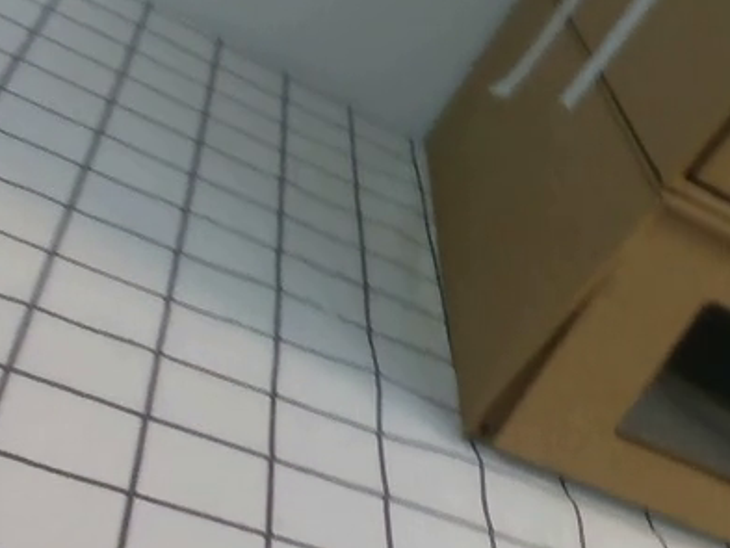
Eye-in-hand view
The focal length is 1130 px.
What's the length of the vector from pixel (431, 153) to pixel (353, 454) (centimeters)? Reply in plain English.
Pixel (431, 153) and pixel (353, 454) sit about 38.5 cm from each other.

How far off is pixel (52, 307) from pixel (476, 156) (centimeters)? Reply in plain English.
distance from pixel (476, 156) to pixel (52, 307) is roughly 33.9 cm

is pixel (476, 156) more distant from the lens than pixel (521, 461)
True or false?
true

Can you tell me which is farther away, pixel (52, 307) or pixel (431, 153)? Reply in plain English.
Comparing pixel (52, 307) with pixel (431, 153), the object at greater depth is pixel (431, 153).

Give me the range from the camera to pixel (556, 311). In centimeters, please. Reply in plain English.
Relative to the camera, pixel (556, 311) sits at a depth of 49.2 cm.

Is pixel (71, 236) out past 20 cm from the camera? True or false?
true

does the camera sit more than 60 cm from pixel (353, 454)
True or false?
false

